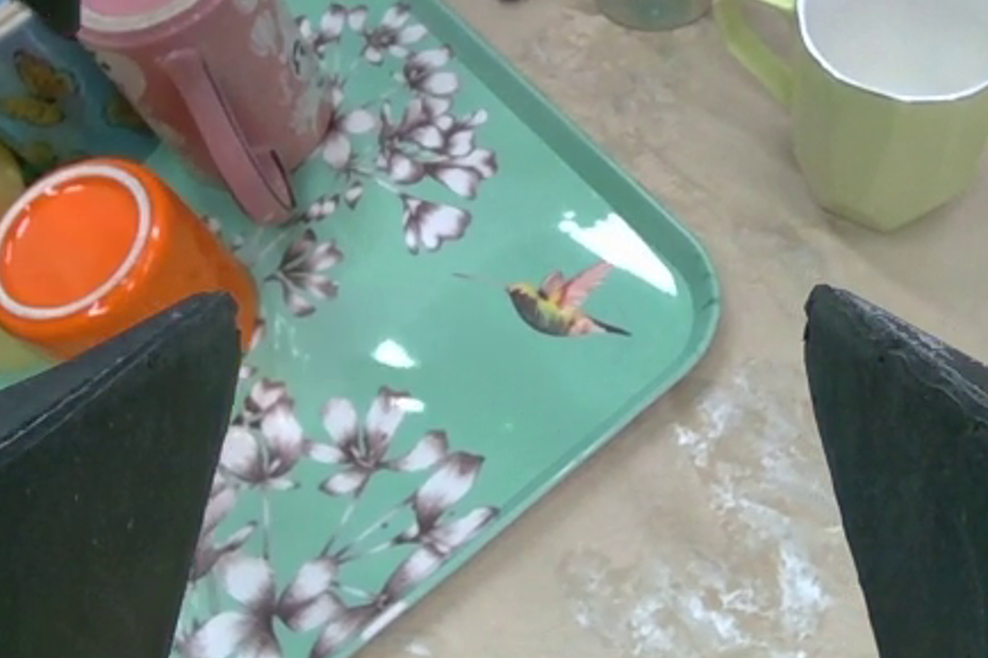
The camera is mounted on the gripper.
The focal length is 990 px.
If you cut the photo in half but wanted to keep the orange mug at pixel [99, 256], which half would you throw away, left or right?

right

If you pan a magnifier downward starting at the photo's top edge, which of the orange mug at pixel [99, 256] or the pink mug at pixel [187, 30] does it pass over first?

the pink mug

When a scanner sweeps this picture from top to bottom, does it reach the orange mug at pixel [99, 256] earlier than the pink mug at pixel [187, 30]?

no

